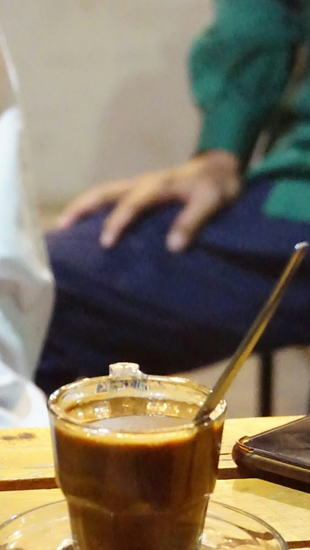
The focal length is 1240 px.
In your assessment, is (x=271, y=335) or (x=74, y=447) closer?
(x=74, y=447)

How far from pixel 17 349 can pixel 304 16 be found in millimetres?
1131

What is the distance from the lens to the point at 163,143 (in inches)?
97.2

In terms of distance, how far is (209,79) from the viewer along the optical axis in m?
2.07

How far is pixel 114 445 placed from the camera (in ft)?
1.99

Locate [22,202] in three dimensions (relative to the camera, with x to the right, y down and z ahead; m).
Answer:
(-0.12, -0.06, 1.07)

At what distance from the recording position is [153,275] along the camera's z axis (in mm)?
1860

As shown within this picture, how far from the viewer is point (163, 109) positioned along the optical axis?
246cm

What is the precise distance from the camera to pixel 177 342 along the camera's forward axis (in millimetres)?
1895

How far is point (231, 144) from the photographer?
6.68 feet

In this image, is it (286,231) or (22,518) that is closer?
(22,518)

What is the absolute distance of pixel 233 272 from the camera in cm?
190

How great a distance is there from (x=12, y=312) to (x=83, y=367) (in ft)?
2.56

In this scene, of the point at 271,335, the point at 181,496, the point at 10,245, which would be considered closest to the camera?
the point at 181,496

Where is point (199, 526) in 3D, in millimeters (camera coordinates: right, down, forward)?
(23, 130, 643)

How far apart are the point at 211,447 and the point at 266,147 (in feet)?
4.83

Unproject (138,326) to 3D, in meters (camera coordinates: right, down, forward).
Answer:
(-0.02, 0.08, 1.87)

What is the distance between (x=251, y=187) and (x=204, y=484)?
4.52 ft

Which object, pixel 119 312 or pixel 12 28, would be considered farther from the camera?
pixel 12 28

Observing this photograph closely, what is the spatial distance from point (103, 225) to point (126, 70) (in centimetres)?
63

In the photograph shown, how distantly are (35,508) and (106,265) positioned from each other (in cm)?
116

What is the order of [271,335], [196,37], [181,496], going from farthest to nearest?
1. [196,37]
2. [271,335]
3. [181,496]

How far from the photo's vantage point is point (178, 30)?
8.01 feet
